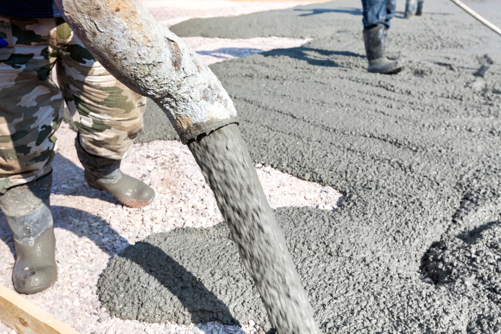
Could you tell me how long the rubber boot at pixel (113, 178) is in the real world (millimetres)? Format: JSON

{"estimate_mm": 370}

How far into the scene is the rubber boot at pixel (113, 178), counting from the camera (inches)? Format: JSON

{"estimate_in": 74.9}

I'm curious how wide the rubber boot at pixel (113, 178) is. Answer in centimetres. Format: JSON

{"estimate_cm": 13.1}

